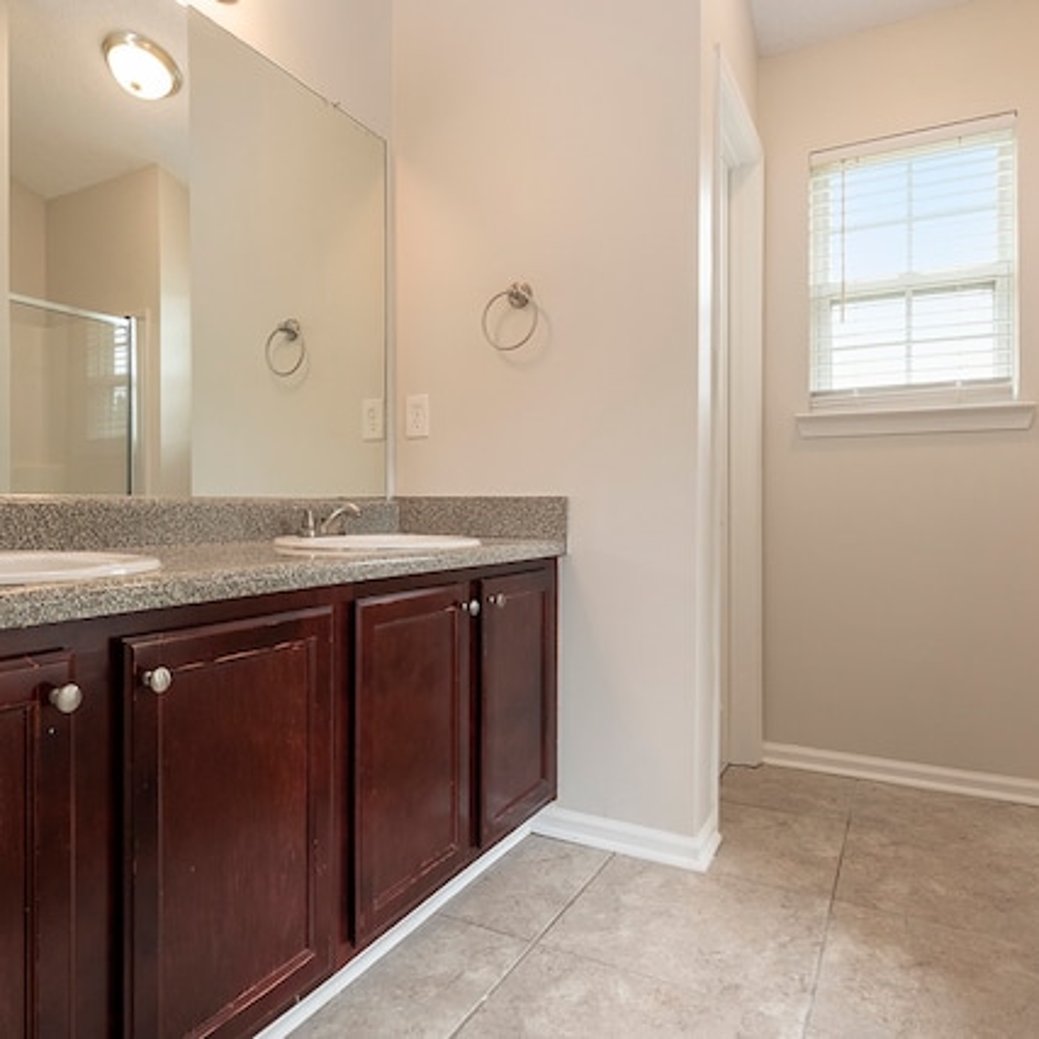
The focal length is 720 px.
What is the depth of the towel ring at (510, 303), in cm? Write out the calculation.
Endpoints: (511, 282), (511, 353)
Physical size ≈ 20.2 cm
Size in the image = 353 − 282 = 71 px
Depth = focal length × physical size ÷ size in the image = 720 × 20.2 ÷ 71 = 204.8 cm
